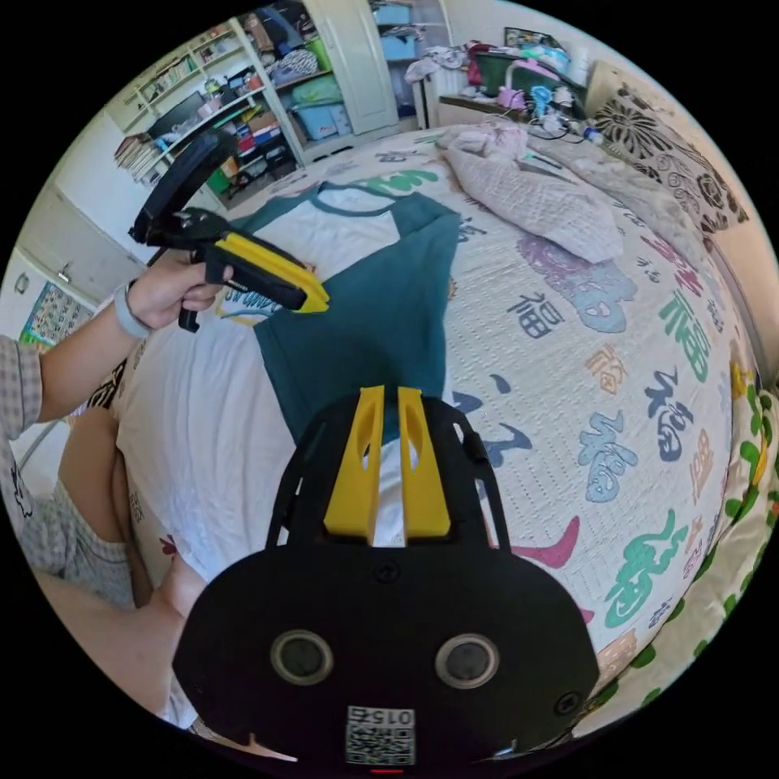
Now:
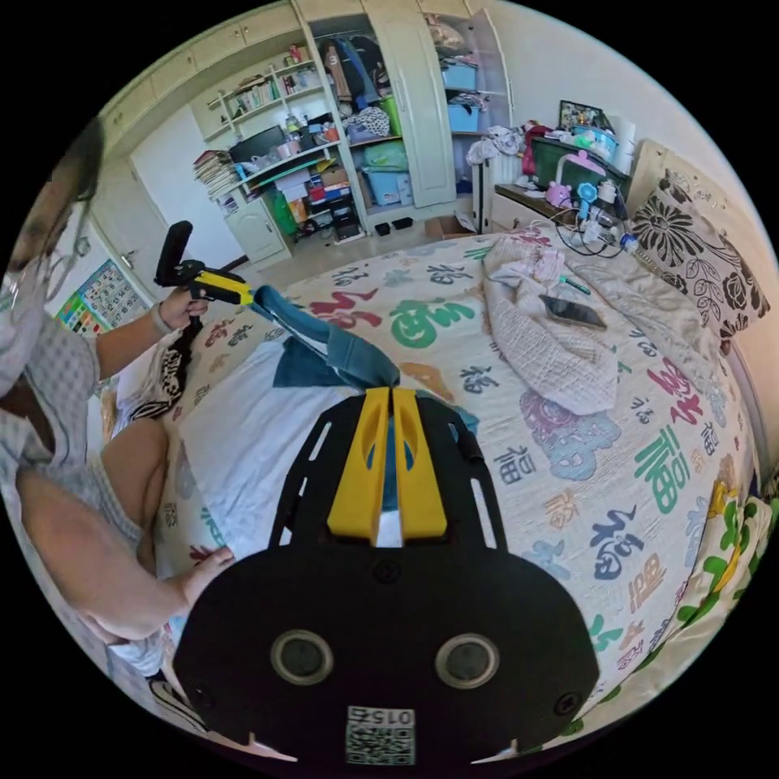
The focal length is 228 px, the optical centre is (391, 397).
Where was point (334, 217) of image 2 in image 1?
[268, 160]
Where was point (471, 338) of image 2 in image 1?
[440, 197]
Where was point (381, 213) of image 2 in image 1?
[318, 146]
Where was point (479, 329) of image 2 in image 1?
[447, 189]
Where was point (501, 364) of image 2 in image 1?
[484, 215]
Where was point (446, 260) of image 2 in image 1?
[395, 147]
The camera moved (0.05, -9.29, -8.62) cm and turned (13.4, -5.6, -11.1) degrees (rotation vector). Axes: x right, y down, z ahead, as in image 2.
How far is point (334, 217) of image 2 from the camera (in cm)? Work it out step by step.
Same point in image 1: (268, 160)
Lens distortion: too large to triangulate
Depth ≈ 137.0 cm
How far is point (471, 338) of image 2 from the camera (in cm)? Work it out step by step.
Same point in image 1: (440, 197)
Lens distortion: too large to triangulate
Depth ≈ 37.4 cm
